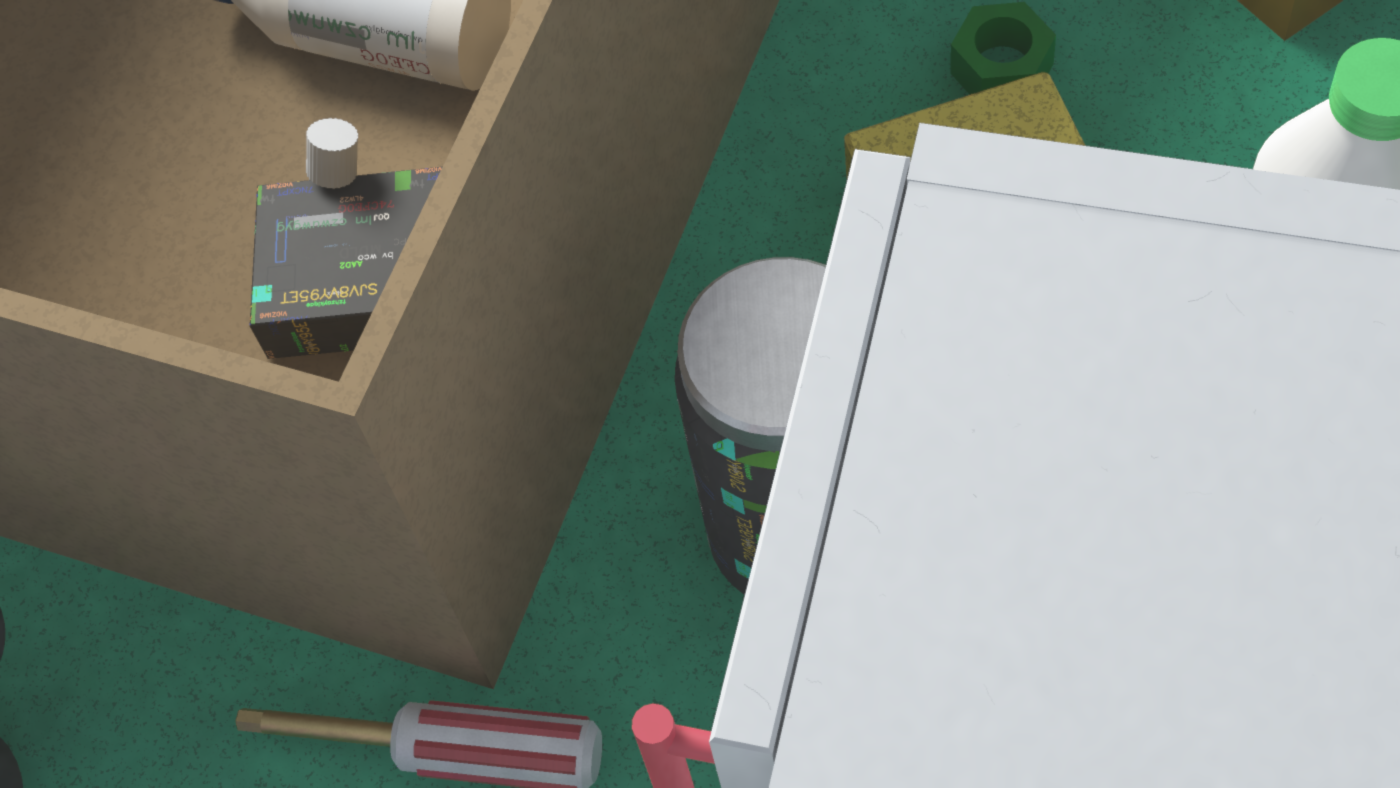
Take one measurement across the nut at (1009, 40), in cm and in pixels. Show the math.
Physical span ≈ 4.4 cm
Endpoints: (951, 56), (1050, 29)
Span in the image = sqrt((1050 - 951)^2 + (56 - 29)^2) = 103 px
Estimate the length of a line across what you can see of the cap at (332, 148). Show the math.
Physical span ≈ 2.8 cm
Endpoints: (332, 119), (332, 187)
Span in the image = 187 - 119 = 68 px
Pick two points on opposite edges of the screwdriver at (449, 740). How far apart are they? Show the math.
Physical span ≈ 13.8 cm
Endpoints: (236, 719), (600, 756)
Span in the image = sqrt((600 - 236)^2 + (756 - 719)^2) = 366 px
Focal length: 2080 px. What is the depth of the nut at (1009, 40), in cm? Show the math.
Distance from the camera = focal length * physical span / span in the image = 2080 * 4.4 / 103 = 88.9 cm
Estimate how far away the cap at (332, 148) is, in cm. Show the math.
Distance from the camera = focal length * physical span / span in the image = 2080 * 2.8 / 68 = 85.6 cm
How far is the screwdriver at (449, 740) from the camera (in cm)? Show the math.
Distance from the camera = focal length * physical span / span in the image = 2080 * 13.8 / 366 = 78.4 cm
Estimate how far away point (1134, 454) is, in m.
0.472
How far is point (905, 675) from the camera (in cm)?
45.1
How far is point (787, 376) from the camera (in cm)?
66.9
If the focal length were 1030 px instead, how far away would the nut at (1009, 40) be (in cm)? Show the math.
Distance from the camera = focal length * physical span / span in the image = 1030 * 4.4 / 103 = 44.0 cm
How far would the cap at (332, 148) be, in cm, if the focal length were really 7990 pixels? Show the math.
Distance from the camera = focal length * physical span / span in the image = 7990 * 2.8 / 68 = 329.0 cm
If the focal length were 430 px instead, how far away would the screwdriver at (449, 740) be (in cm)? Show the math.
Distance from the camera = focal length * physical span / span in the image = 430 * 13.8 / 366 = 16.2 cm
